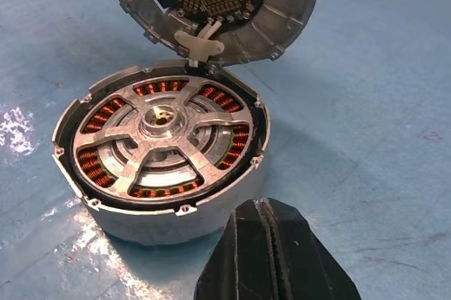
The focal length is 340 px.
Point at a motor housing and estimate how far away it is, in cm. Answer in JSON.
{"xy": [148, 224], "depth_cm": 13.0}
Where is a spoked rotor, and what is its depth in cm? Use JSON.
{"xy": [163, 142], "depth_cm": 14.9}
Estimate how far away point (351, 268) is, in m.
0.144
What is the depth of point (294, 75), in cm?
22.2
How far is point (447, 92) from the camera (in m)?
0.207
